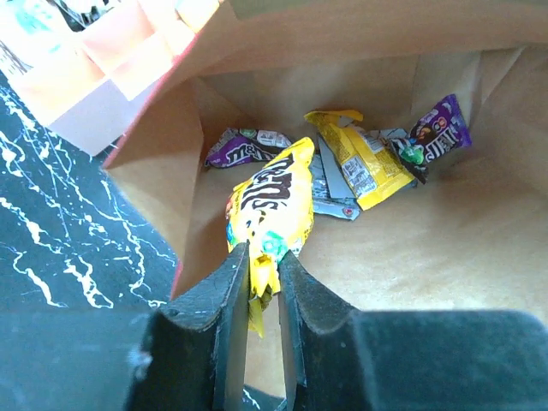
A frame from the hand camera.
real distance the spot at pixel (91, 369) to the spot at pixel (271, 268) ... 102 millimetres.
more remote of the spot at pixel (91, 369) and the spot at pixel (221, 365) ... The spot at pixel (221, 365).
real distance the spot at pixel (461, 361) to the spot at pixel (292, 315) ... 44 millimetres.
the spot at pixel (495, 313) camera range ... 34 millimetres.
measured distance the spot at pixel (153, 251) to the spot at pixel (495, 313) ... 386 millimetres.
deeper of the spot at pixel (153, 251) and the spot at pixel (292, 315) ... The spot at pixel (153, 251).
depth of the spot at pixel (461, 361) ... 31 millimetres.
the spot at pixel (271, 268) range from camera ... 130 millimetres.
